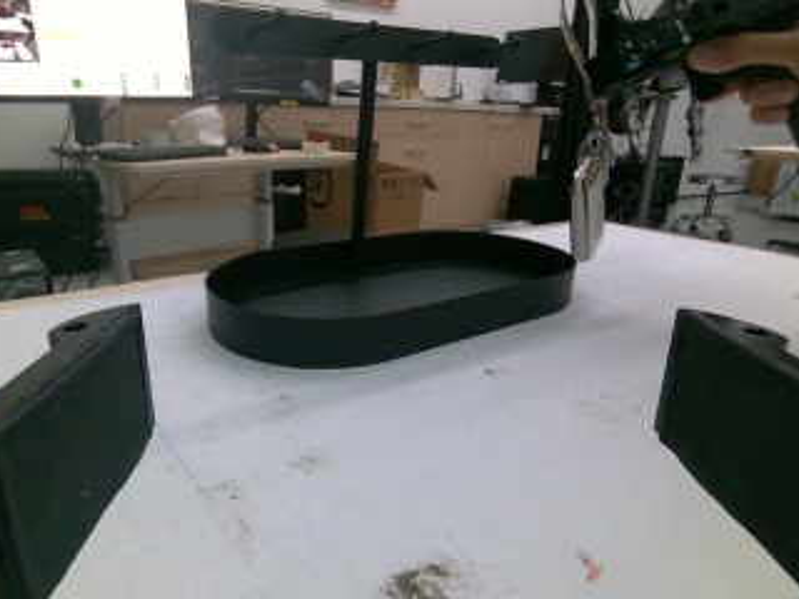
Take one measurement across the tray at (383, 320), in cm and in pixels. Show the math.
Actual size: about 26.0 cm
Edge pixels: (207, 320), (572, 277)
Size in the image = sqrt((572 - 207)^2 + (320 - 277)^2) = 368 px
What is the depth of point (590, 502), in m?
0.21
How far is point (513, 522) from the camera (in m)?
0.20
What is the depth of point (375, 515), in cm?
20.1
